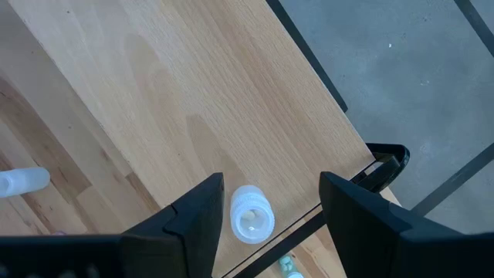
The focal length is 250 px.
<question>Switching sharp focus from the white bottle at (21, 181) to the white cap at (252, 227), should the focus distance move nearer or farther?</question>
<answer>Nearer.</answer>
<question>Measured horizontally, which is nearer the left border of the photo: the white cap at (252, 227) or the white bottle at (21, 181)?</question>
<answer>The white bottle.</answer>
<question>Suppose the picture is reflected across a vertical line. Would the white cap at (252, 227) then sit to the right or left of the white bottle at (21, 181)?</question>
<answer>Left.</answer>
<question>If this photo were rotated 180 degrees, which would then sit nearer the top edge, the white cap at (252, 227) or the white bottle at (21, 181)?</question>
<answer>The white cap.</answer>
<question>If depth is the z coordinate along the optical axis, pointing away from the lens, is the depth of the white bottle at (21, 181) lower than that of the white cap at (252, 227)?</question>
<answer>No.</answer>
